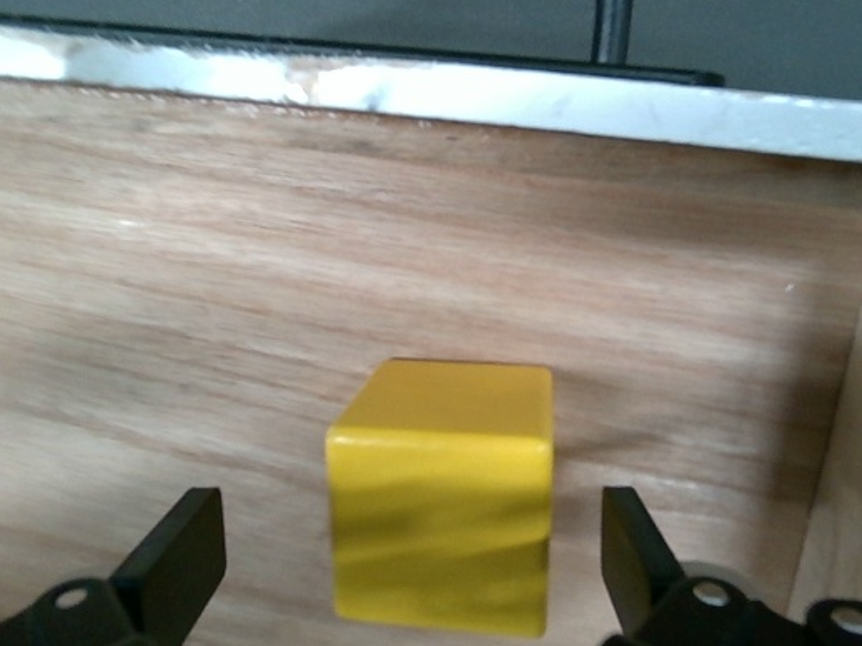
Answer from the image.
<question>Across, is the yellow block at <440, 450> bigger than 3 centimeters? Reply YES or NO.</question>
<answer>YES</answer>
